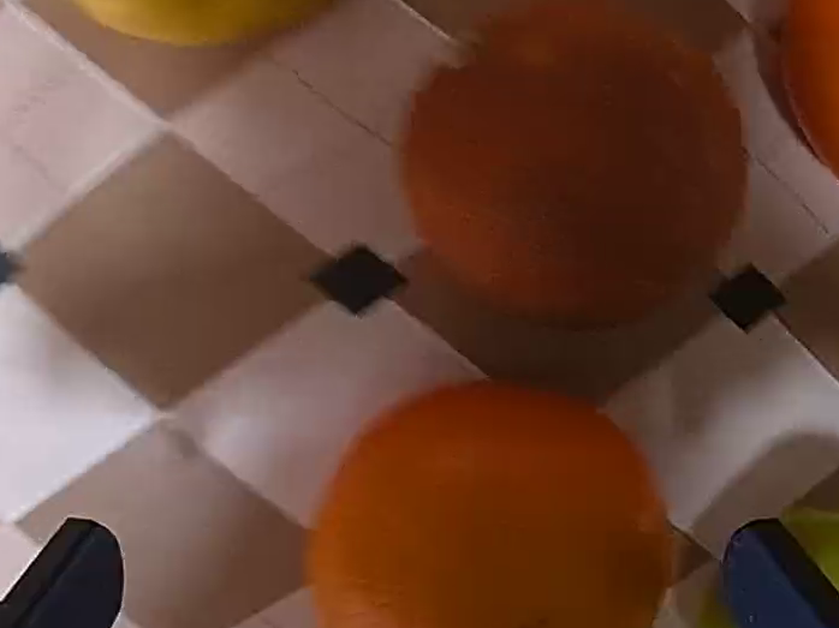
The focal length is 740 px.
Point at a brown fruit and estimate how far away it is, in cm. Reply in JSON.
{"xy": [570, 167], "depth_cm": 9.7}
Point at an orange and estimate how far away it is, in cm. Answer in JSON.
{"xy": [489, 557], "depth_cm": 10.4}
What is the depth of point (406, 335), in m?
0.146
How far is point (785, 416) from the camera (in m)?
0.150
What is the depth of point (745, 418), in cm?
15.0
